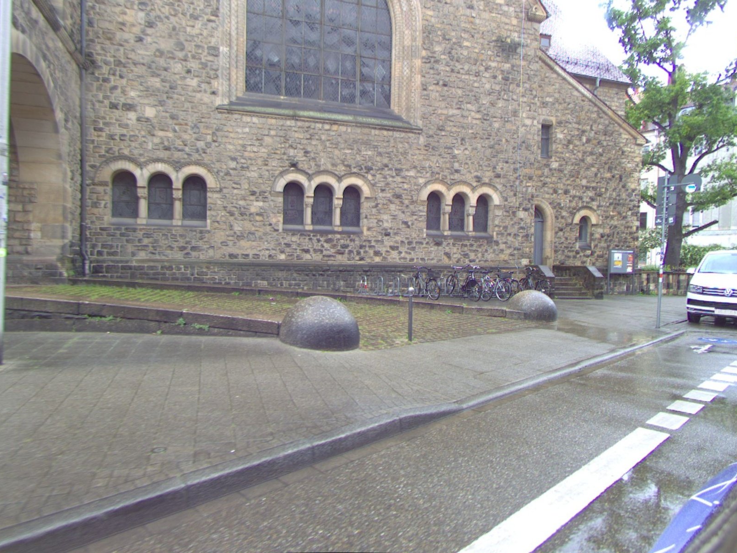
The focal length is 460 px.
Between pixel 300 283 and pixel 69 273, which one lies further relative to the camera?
pixel 300 283

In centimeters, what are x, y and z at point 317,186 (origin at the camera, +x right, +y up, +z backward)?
(-181, 303, -1585)

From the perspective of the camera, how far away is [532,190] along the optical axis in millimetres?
18335

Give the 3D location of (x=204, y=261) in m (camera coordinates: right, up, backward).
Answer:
(-5.21, 0.45, -14.19)

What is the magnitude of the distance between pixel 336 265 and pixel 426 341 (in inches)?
312

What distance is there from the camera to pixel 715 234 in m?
48.5

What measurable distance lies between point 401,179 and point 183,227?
7.64 meters

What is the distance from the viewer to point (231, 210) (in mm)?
14503

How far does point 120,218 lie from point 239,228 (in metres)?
3.63

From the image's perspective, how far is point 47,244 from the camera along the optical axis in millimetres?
11355

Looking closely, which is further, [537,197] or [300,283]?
[537,197]

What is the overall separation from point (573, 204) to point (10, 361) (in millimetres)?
20356

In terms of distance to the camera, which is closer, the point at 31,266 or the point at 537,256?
the point at 31,266

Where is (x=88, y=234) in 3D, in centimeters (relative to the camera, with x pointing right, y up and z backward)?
(-837, 120, -1315)

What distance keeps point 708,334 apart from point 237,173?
13.1 meters

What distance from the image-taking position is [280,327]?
23.8 feet

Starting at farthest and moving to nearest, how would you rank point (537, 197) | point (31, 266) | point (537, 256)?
point (537, 256)
point (537, 197)
point (31, 266)

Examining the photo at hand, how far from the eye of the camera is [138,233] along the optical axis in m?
13.6

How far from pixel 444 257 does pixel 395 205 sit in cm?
264

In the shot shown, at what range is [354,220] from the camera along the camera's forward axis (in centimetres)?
1638

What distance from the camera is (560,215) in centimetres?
2009

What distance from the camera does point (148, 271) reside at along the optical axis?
44.6 feet

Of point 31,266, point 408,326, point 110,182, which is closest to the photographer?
point 408,326
